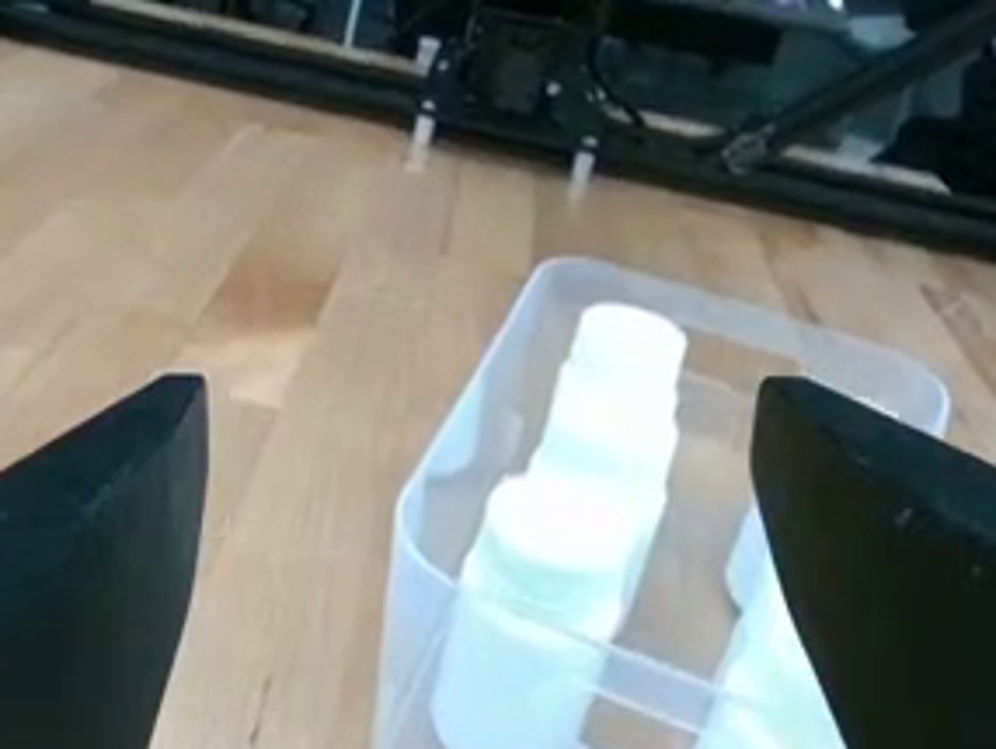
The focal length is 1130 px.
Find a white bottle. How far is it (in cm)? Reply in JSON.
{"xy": [531, 722], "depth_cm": 25.4}
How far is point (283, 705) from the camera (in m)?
0.299
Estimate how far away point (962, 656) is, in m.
0.073
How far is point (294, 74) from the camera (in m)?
0.782
